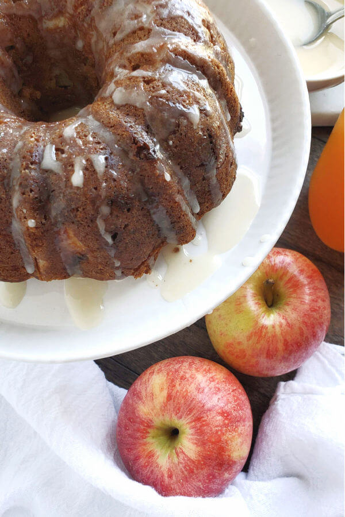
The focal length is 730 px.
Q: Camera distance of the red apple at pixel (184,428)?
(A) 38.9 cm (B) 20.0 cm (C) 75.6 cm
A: (A) 38.9 cm
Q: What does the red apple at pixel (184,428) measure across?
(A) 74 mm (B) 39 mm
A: (A) 74 mm
